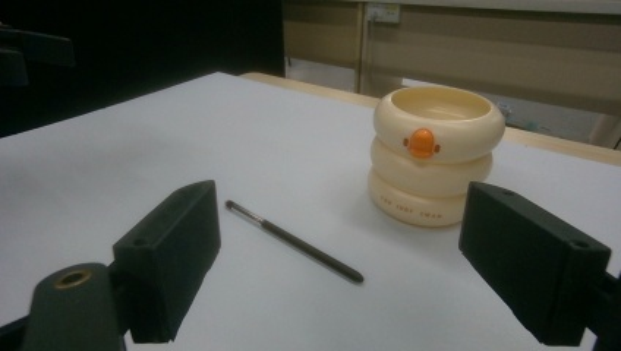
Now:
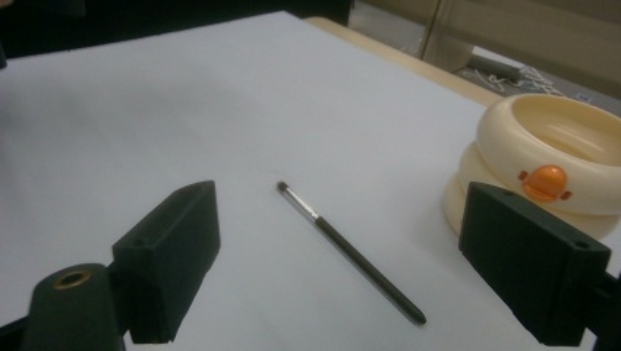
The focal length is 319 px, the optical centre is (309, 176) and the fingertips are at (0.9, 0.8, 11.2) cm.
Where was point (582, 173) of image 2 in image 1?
[442, 129]
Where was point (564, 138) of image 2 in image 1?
[437, 114]
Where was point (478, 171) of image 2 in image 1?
[382, 153]
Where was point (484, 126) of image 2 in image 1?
[376, 118]
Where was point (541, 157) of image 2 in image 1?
[415, 125]
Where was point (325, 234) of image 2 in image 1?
[270, 232]
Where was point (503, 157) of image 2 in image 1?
[391, 133]
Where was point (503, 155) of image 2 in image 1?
[391, 132]
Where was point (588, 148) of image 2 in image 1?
[453, 117]
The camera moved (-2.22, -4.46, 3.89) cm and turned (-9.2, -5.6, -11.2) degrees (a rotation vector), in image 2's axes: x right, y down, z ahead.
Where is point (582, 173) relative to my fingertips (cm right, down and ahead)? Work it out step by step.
In image 1: (442, 129)
Lens distortion: small
With the camera's turn undone = (442, 129) rotated by (9.2, 5.6, 11.2) degrees = (498, 104)
Disparity in x = 498 − 582 = -84 px
Pixels from centre = 498 − 309 = 189 px
Depth = (focal length × move right − pixels from centre × move ahead) ÷ disparity = (319 × (-2.22) − 189 × 3.89) ÷ (-84) = (-708.18 − 735.21) ÷ (-84) = -1443.39 ÷ (-84) = 17.2 cm
Right of the camera ≈ 14.9 cm
Down from the camera ≈ -0.2 cm
Offset = (right, down, depth) − fingertips = (14.9, -0.2, 17.2) − (0.9, 0.8, 11.2) = (14.0, -1.0, 6.0) cm
Between the fingers? no
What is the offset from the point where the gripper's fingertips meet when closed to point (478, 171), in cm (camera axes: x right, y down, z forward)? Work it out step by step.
In image 1: (382, 153)
Lens distortion: small
With the camera's turn undone = (382, 153) rotated by (9.2, 5.6, 11.2) degrees = (426, 118)
Disparity in y = 118 − 171 = -53 px
Pixels from centre = 118 − 176 = -58 px
Depth = (focal length × move down − pixels from centre × move ahead) ÷ disparity = (319 × (-4.46) − (-58) × 3.89) ÷ (-53) = (-1422.74 − (-225.62)) ÷ (-53) = -1197.12 ÷ (-53) = 22.6 cm
Right of the camera = (x − centre x) × depth ÷ focal length = (478 − 309) × 22.6 ÷ 319 = 12.0 cm
Down from the camera = (y − centre y) × depth ÷ focal length = (171 − 176) × 22.6 ÷ 319 = -0.4 cm
Offset = (right, down, depth) − fingertips = (12.0, -0.4, 22.6) − (0.9, 0.8, 11.2) = (11.1, -1.2, 11.4) cm
Between the fingers? no
